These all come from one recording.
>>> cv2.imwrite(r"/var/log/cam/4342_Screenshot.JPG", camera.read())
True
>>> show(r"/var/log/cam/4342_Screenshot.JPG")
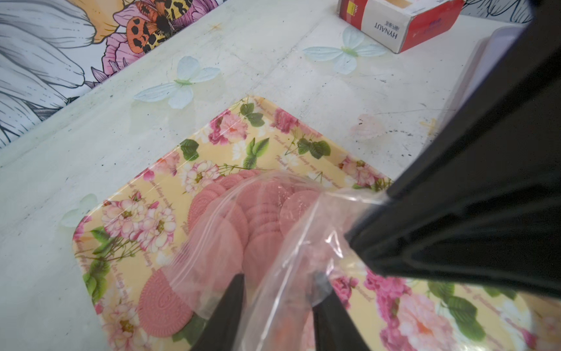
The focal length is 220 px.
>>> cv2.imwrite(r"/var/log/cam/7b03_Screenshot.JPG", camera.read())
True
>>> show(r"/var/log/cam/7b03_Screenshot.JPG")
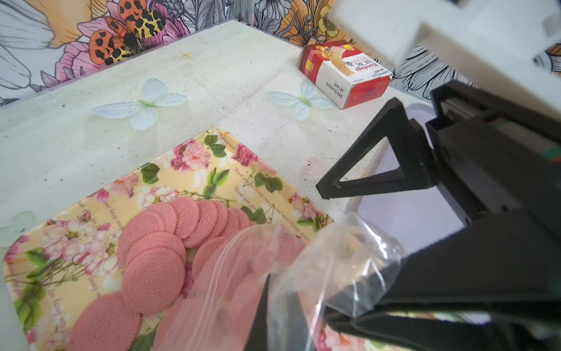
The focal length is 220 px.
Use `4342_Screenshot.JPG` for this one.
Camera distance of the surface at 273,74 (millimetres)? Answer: In camera coordinates, the surface at 273,74 has a depth of 298 mm.
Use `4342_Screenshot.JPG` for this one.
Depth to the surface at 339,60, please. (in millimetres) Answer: From where the picture was taken, the surface at 339,60 is about 302 mm away.
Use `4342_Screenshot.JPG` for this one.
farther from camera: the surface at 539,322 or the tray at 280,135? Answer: Between the surface at 539,322 and the tray at 280,135, the greater distance from the camera belongs to the tray at 280,135.
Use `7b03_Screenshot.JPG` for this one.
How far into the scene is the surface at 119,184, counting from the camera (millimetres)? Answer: The surface at 119,184 lies at roughly 221 mm from the camera.
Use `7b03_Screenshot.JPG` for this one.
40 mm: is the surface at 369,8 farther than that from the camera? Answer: Yes
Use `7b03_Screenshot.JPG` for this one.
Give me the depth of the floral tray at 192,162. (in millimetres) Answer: Along the camera's viewing axis, the floral tray at 192,162 is 262 mm out.
